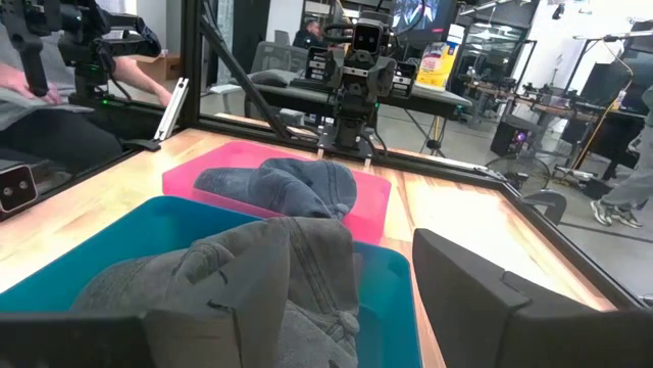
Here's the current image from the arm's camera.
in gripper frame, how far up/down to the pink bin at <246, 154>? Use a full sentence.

The gripper's vertical error to the pink bin at <246, 154>, expressed in its own frame, is 0.077 m down.

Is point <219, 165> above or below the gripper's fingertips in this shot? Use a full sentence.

In the shot, point <219, 165> is above the gripper's fingertips.

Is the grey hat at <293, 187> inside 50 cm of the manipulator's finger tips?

yep

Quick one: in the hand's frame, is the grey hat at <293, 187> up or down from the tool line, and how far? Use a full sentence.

The up/down move of the end effector in its own frame that lines it up with the grey hat at <293, 187> is 0.072 m down.

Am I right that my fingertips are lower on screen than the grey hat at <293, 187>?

Yep.

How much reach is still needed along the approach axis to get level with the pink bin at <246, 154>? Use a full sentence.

Ignoring sideways offset, the pink bin at <246, 154> is ahead of the fingertips along the approach axis by 0.394 m.

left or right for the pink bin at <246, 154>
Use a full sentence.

To center on the pink bin at <246, 154>, the arm must translate left.

